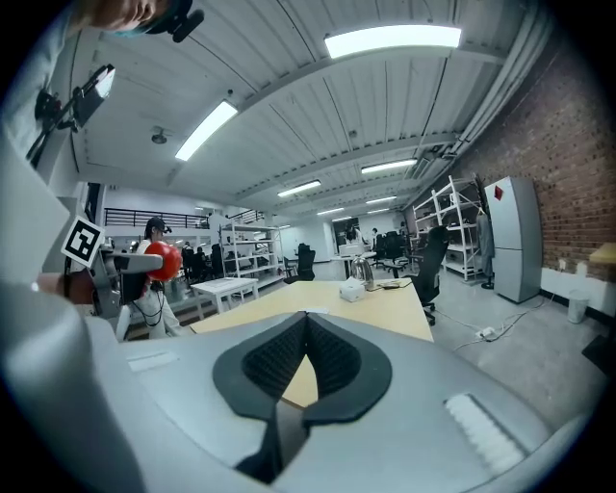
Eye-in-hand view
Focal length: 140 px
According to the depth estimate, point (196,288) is 1.48 meters from the camera.
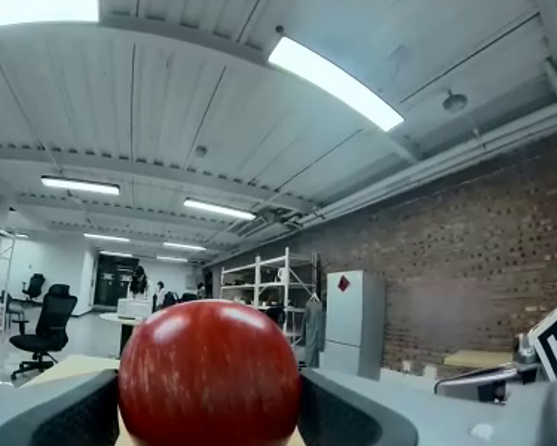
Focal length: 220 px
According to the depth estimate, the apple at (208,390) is 0.05 meters from the camera.
